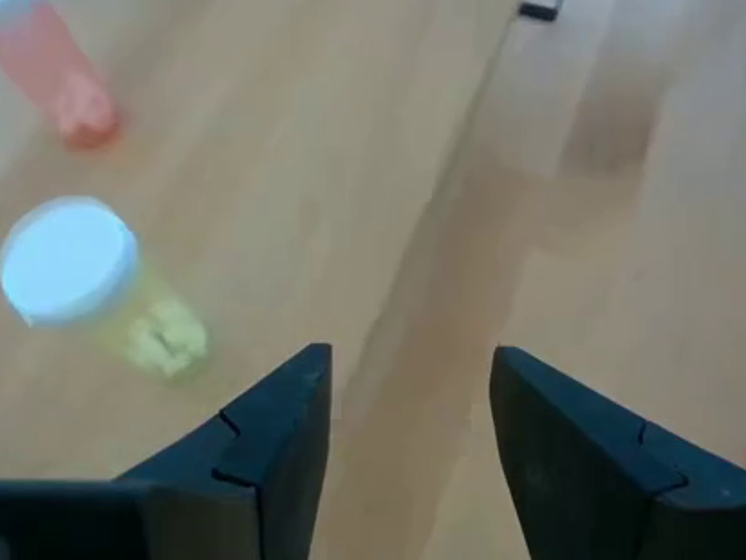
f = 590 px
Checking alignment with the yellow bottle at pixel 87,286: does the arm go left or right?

Left

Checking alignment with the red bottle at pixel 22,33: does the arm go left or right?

Left

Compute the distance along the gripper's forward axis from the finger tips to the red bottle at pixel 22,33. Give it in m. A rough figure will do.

Roughly 0.09 m

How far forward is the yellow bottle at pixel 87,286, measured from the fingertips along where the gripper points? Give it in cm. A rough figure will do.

Roughly 2 cm

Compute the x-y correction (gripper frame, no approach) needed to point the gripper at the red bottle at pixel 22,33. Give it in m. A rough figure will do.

Left by 0.11 m and up by 0.06 m

